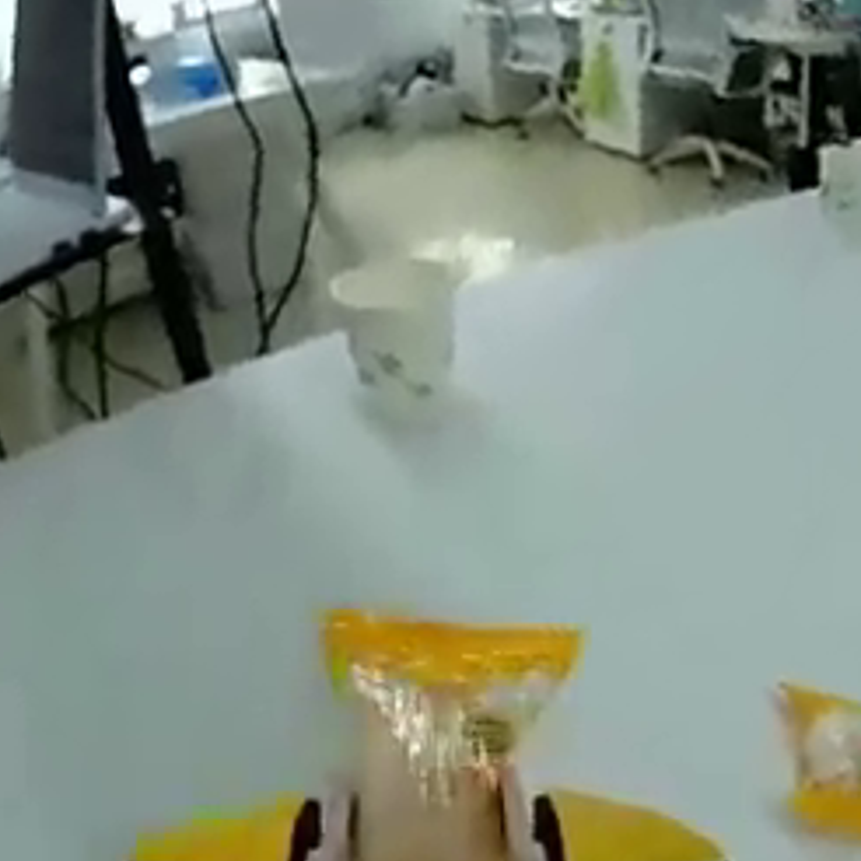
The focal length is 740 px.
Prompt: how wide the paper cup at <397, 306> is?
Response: 5.9 cm.

